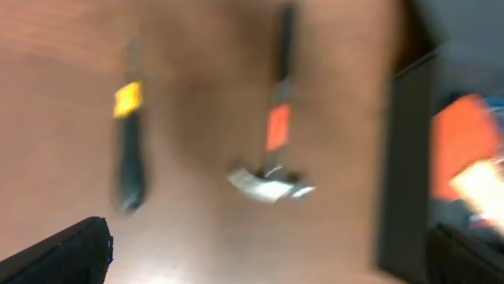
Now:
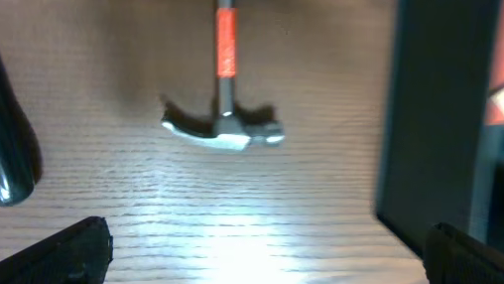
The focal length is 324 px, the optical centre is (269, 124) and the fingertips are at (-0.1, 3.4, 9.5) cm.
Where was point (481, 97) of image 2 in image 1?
[428, 179]
